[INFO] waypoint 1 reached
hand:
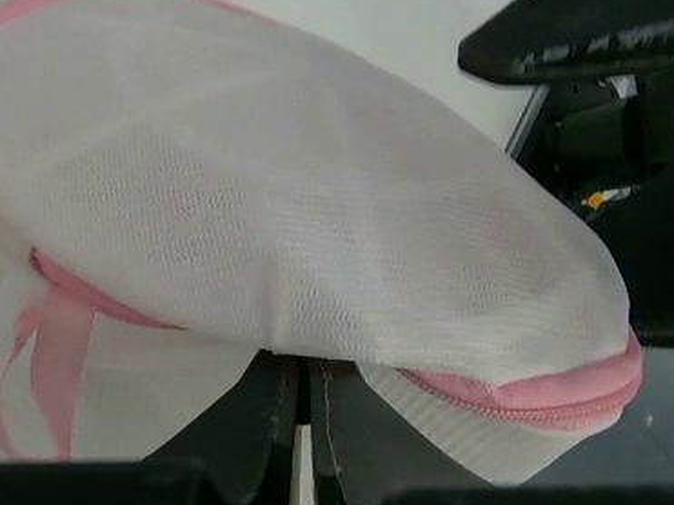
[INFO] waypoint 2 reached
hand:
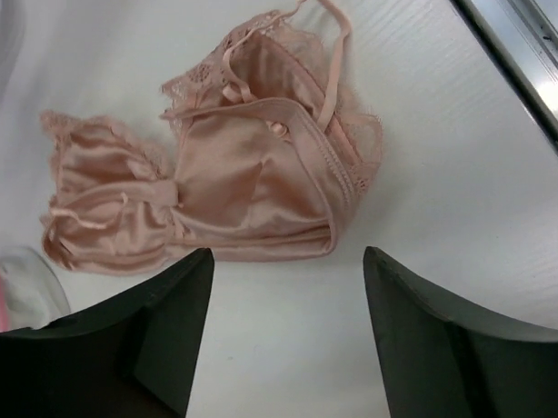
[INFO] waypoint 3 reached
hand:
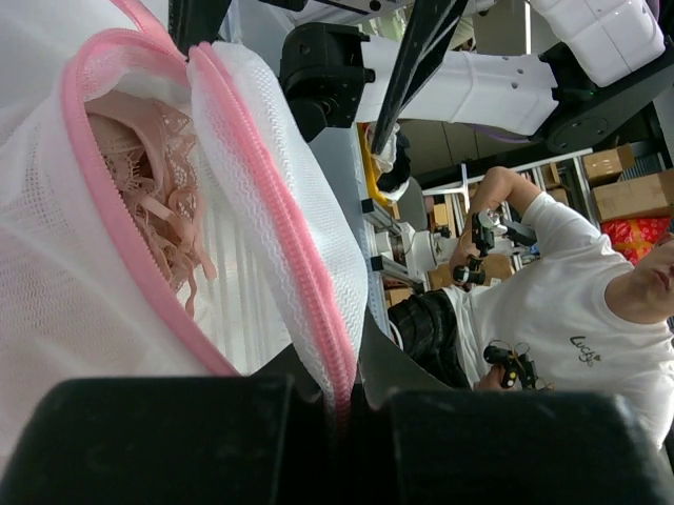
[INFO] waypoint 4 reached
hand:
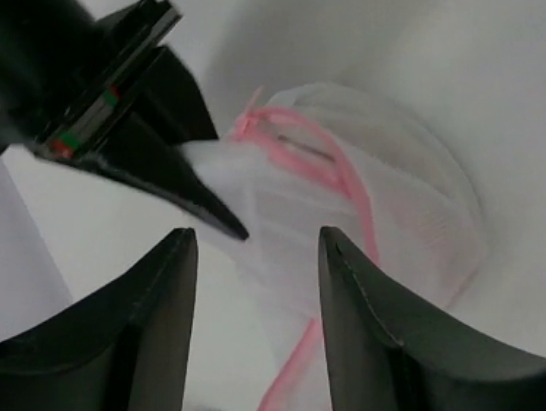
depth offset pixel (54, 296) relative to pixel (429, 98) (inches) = 16.3
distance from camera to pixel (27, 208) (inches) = 29.1
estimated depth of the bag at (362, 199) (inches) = 9.1
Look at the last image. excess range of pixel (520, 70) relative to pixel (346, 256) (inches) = 5.7
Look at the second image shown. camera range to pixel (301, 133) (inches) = 7.6
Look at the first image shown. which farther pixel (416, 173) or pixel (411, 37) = pixel (411, 37)
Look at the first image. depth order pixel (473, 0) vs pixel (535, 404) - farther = pixel (473, 0)
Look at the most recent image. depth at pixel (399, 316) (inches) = 3.5
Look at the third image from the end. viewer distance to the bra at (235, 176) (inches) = 9.1
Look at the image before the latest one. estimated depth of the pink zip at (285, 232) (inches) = 3.0
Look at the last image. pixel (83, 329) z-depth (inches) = 3.3
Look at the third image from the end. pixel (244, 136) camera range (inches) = 9.1
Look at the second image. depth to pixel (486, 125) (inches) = 6.8
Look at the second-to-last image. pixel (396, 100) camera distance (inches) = 7.0
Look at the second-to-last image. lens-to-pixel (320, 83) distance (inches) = 13.8
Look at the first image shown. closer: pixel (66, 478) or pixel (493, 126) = pixel (66, 478)
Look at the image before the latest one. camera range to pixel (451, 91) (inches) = 14.8
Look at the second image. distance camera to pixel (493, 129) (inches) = 6.8
